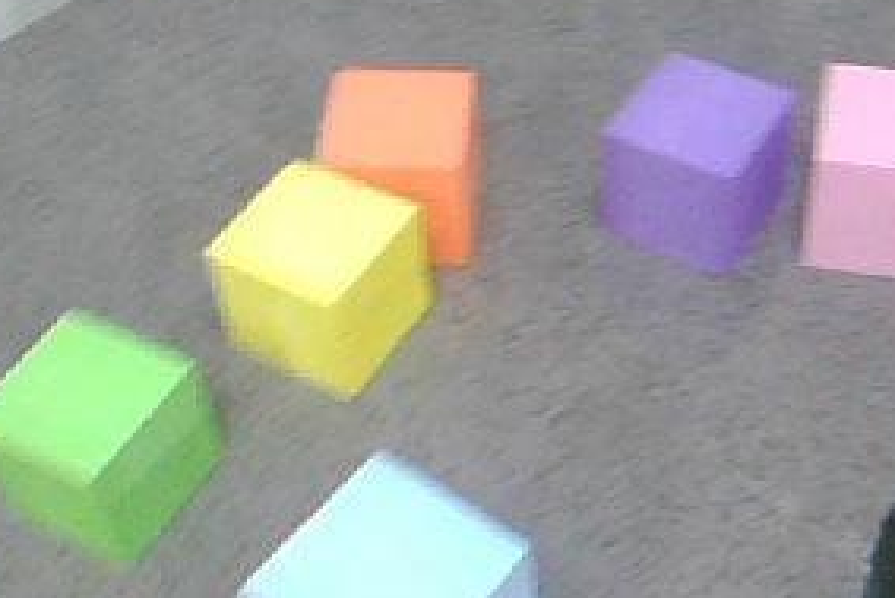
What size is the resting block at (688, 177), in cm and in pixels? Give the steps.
True size ≈ 8.1 cm
Endpoints: (664, 250), (725, 67)
Size in pixels = √((725 - 664)² + (250 - 67)²) = 193 px
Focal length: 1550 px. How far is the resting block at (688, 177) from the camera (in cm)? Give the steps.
Distance = focal length × true size / size in pixels = 1550 × 8.1 / 193 = 65.1 cm
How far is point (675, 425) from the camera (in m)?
0.61
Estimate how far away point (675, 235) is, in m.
0.66
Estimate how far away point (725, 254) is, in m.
0.65
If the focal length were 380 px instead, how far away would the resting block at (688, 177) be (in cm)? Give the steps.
Distance = focal length × true size / size in pixels = 380 × 8.1 / 193 = 15.9 cm
